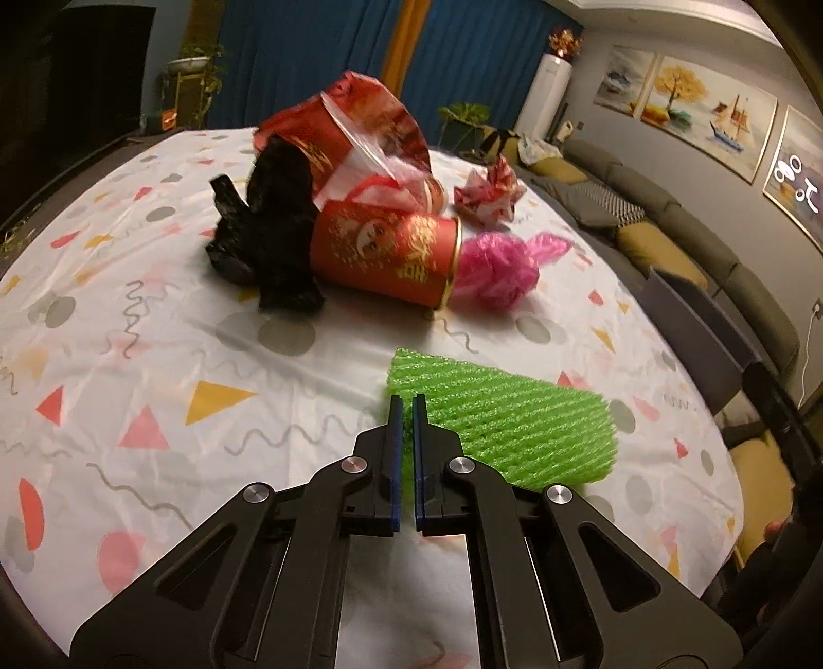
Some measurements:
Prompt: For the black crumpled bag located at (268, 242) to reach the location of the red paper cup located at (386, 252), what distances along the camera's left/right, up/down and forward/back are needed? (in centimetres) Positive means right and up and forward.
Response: (7, -1, 0)

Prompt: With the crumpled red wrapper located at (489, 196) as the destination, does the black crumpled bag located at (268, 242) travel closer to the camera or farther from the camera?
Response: farther

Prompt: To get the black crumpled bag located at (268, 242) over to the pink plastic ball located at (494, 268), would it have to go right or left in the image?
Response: right

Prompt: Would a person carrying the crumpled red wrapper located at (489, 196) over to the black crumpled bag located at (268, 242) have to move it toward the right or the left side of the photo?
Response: left

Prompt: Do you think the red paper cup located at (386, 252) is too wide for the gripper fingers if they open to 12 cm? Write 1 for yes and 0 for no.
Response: 0

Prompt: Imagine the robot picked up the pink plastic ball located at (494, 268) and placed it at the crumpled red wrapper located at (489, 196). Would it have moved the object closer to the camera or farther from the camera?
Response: farther

